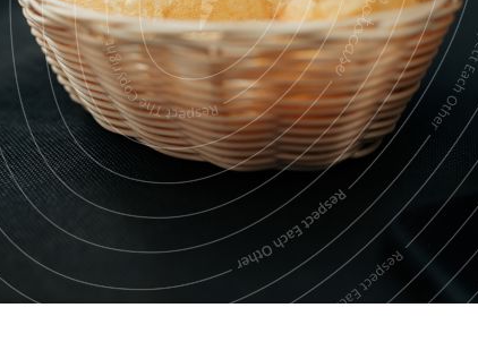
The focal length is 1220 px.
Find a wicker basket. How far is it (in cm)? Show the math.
Position in the image: (235, 59)
Edge pixels: (31, 25), (421, 76)
Apparent size = √((421 - 31)² + (76 - 25)²) = 393 px
True size ≈ 15.5 cm
Distance = focal length · true size / apparent size = 1220 · 15.5 / 393 = 48.1 cm
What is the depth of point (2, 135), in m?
0.51
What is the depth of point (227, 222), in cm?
45.9
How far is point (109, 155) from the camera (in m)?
0.50
